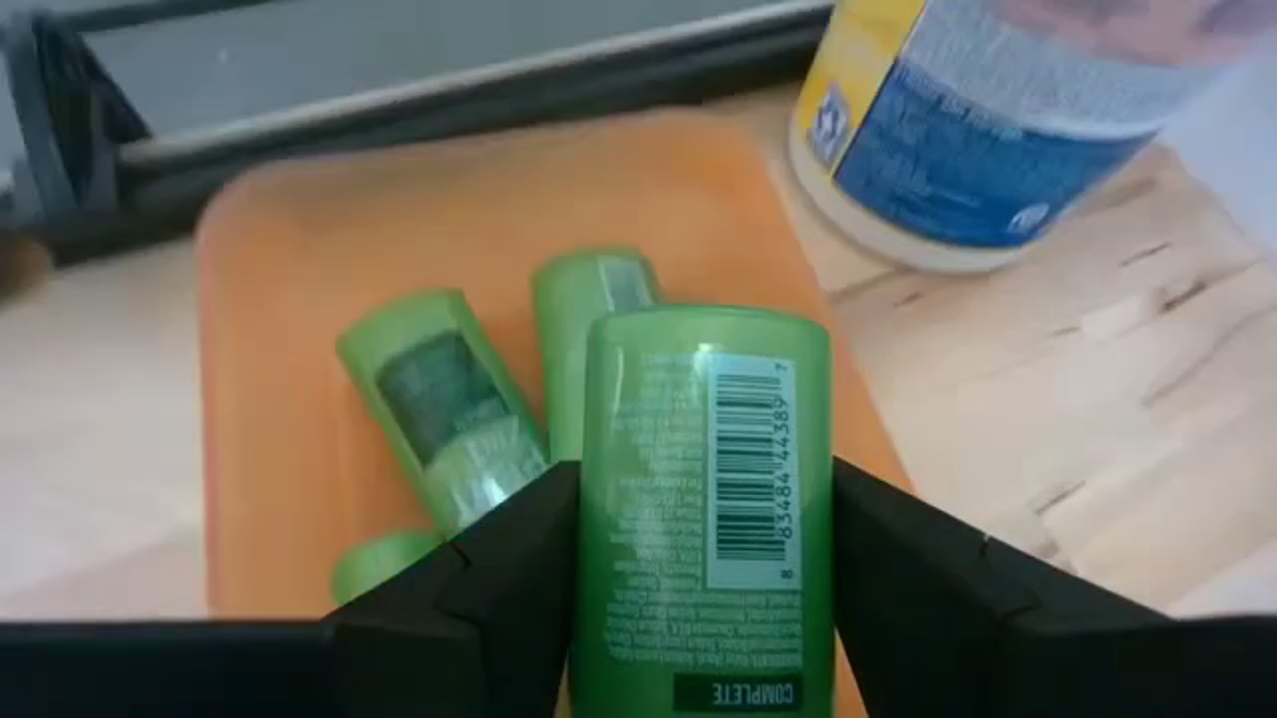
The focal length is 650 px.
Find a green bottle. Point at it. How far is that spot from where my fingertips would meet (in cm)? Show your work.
Where the fingertips would meet: at (702, 478), depth ~ 11.0 cm
Green bottle: at (703, 637), depth ~ 7.7 cm
Forward = object depth - fingertip depth = 7.7 - 11.0 = -3.3 cm
Right of the fingertips ~ -0.3 cm
Down from the fingertips ~ 1.3 cm
Total distance = sqrt(forward**2 + right**2 + down**2) = sqrt((-3.3)**2 + (-0.3)**2 + 1.3**2) = 3.6 cm
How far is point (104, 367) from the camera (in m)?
0.19
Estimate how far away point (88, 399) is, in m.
0.18
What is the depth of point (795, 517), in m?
0.08
